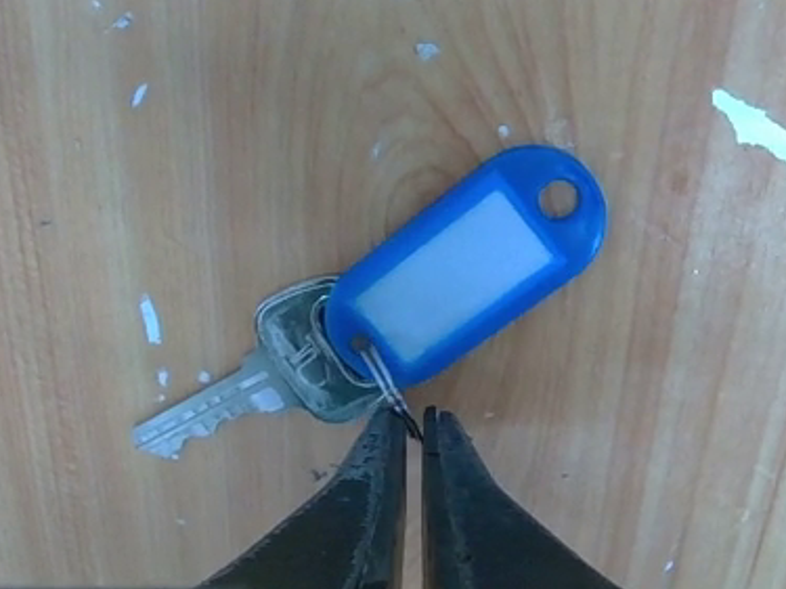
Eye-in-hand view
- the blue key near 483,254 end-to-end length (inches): 1.9
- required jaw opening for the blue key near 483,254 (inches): 0.8
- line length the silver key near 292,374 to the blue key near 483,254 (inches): 1.6
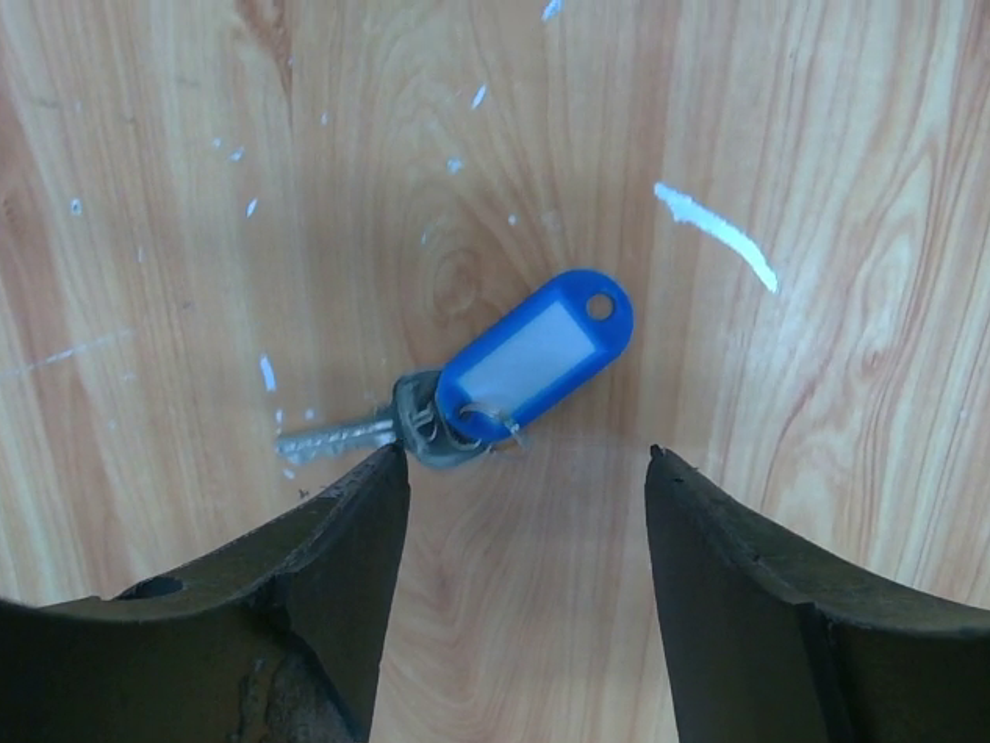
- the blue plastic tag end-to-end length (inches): 1.8
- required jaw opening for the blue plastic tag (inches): 0.8
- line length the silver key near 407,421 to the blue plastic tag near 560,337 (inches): 1.6
